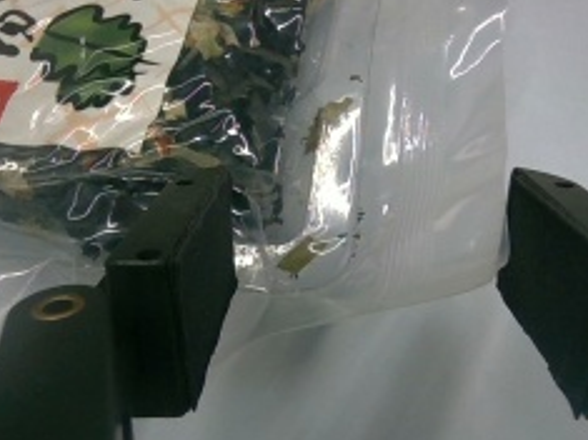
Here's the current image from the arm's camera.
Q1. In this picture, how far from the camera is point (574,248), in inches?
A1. 3.0 inches

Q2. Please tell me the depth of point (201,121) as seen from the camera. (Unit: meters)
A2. 0.126 meters

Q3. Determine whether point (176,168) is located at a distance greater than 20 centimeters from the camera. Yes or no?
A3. no

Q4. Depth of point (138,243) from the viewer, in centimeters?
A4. 7.6 centimeters

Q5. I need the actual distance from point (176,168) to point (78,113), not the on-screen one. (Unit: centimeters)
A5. 2.8 centimeters

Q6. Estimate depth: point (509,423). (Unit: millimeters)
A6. 105 millimeters

